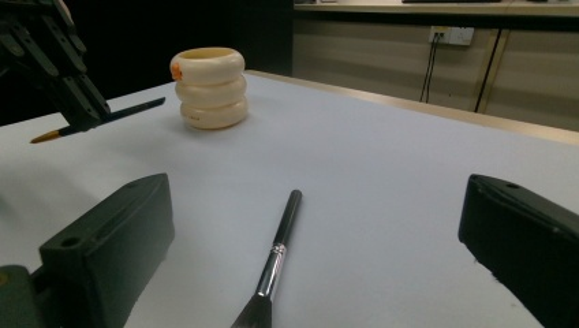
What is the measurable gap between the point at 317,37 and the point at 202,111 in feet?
4.701

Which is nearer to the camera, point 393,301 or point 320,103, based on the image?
point 393,301

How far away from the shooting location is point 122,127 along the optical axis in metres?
0.452

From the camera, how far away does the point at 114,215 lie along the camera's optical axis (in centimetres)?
6.6

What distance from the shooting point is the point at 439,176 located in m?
0.309

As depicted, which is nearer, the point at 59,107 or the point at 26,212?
the point at 59,107

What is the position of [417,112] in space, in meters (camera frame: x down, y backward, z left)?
(-0.078, -0.459, -0.199)

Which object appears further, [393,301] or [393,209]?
[393,209]

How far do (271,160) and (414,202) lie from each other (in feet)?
0.532

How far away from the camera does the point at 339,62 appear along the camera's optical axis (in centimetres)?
165.3

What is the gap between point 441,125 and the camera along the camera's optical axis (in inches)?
16.39

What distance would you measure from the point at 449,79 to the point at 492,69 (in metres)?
0.166

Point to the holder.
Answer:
[208,85]

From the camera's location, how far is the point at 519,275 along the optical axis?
0.070 m

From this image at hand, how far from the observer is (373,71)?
156.5 centimetres

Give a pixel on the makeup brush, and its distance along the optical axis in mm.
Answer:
(276, 252), 219 mm

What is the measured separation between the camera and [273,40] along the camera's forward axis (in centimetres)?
141.8

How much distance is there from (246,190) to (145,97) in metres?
0.396

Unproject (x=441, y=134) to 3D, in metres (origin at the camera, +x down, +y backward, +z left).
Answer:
(-0.038, -0.392, -0.203)
